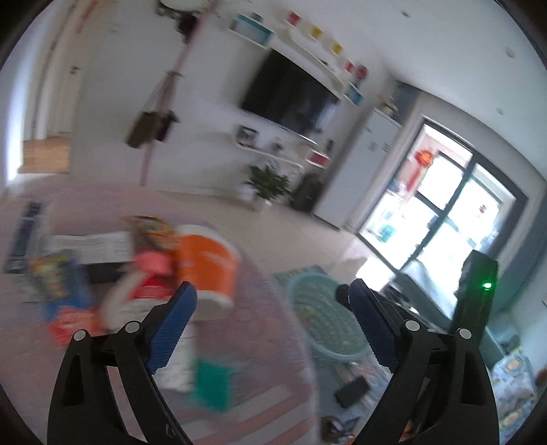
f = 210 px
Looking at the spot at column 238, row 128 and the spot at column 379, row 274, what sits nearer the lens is the spot at column 238, row 128.
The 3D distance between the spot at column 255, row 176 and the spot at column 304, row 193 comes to 0.9 metres.
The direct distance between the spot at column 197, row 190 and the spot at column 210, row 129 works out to 0.6 metres.
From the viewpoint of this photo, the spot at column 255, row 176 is 2.0 metres away.
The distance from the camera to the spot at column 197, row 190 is 1.9 metres.
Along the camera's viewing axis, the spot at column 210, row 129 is 1.6 metres out.
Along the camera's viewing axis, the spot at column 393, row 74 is 2.0 metres out.
